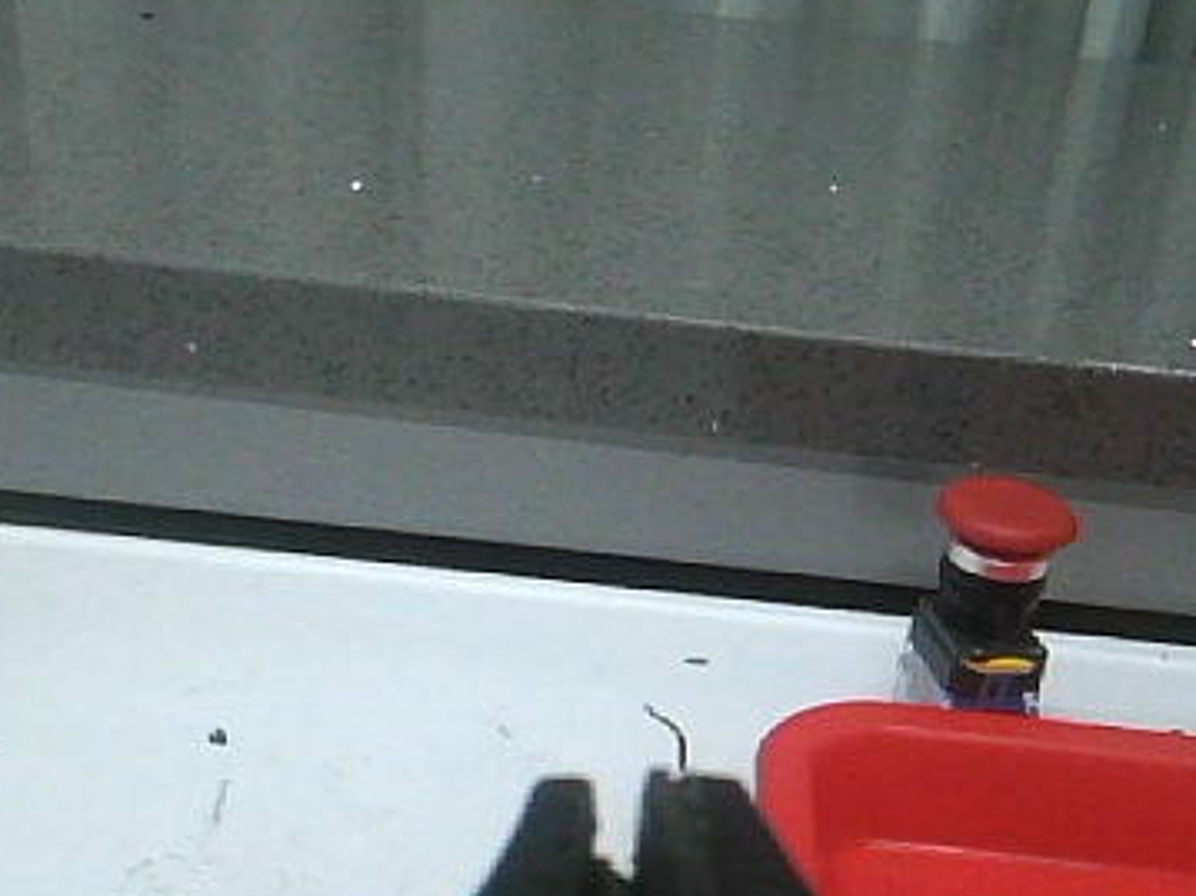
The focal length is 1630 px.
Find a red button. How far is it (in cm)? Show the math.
Location: (1001, 514)
Edges: (944, 517), (1074, 517)
Size in the image = 1074 - 944 = 130 px
Actual size ≈ 3.6 cm
Distance = focal length · actual size / size in the image = 1630 · 3.6 / 130 = 45.1 cm
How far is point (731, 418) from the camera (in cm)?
52.2
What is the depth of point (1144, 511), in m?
0.54
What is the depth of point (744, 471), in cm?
53.6
